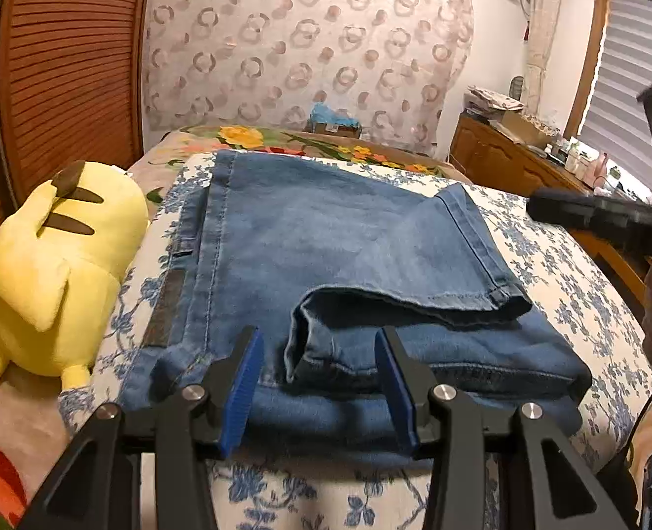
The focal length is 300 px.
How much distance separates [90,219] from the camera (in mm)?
379

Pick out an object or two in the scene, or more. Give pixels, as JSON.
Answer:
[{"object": "slatted wooden doors", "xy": [28, 77]}]

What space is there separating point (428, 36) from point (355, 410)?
7.645ft

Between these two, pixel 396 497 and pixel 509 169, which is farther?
pixel 509 169

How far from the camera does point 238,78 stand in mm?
1687

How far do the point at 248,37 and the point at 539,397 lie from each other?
2163 mm

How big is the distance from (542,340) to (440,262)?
0.335 feet

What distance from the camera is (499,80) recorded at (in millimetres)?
1853

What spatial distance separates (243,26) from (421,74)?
1277mm

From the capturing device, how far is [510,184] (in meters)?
1.613

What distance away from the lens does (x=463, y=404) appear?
68mm

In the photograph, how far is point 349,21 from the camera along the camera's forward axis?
1532mm

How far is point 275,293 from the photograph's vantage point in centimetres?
18.6

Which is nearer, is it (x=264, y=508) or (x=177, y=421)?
(x=177, y=421)

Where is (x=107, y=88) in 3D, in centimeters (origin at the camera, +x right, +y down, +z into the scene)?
(-70.6, -56.7, 66.4)

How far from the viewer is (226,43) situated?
4.934ft

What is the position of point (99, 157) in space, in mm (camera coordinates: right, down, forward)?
(-725, -339, 729)

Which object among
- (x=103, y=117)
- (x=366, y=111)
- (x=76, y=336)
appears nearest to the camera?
(x=76, y=336)
